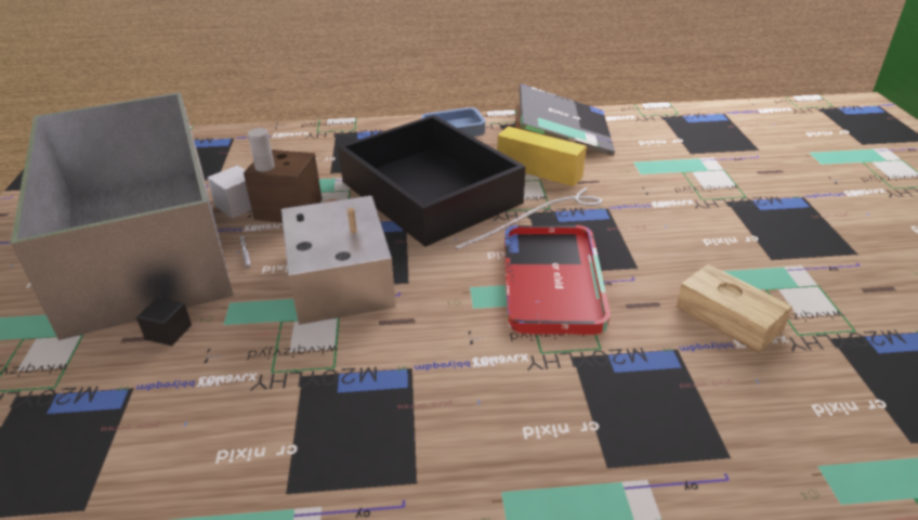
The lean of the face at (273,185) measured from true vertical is 0 deg.
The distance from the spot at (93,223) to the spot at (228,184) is 23 cm.
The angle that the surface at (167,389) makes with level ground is 0 deg.
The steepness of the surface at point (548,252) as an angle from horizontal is 0 deg.
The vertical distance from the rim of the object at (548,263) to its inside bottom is 1 cm.
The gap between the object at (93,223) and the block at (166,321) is 1 cm.
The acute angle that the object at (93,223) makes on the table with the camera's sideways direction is 67 deg.
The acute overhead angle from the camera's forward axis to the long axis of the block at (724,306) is 41 deg.
